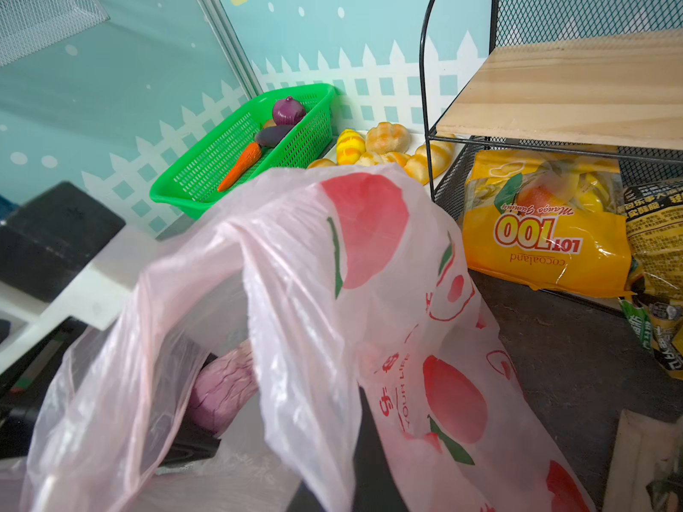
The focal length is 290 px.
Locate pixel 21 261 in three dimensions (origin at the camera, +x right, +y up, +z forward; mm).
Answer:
(-105, -2, 97)

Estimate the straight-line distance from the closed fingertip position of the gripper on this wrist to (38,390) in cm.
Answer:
13.9

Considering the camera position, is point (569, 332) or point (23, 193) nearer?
point (569, 332)

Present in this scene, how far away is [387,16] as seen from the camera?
17.29 inches

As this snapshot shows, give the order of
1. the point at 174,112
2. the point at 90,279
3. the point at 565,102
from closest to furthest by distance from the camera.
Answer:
the point at 90,279
the point at 565,102
the point at 174,112

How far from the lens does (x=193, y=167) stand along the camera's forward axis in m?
0.62

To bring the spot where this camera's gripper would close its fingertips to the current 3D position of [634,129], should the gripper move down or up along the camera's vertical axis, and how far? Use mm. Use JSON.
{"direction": "up", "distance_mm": 121}

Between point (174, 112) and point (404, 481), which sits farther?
point (174, 112)

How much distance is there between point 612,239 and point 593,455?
0.15 metres

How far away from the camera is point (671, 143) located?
0.16 meters

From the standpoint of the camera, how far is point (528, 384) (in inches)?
9.99

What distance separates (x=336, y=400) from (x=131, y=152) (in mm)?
758

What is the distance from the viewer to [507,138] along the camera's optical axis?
222 millimetres

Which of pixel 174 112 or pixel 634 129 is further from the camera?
pixel 174 112

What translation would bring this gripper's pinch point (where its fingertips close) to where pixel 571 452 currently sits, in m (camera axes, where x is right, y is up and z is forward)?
(0.174, -0.093, 0.124)

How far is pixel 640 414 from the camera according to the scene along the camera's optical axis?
0.717 feet

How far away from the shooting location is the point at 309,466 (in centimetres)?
6.5

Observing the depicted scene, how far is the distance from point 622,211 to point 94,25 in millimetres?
707

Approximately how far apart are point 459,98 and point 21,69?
702 millimetres

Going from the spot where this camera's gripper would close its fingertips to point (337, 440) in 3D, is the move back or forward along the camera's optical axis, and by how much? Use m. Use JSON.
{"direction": "back", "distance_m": 0.025}

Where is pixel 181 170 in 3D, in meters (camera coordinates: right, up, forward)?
(-0.332, 0.168, 0.599)

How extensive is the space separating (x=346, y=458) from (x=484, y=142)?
0.23 meters

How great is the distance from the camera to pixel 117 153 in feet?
2.00

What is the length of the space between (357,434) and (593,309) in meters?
0.31

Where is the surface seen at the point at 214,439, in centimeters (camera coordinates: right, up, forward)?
(-7.2, -9.7, 16.9)

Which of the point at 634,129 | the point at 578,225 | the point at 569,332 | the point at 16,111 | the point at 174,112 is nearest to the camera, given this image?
the point at 634,129

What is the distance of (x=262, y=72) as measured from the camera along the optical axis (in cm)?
71.5
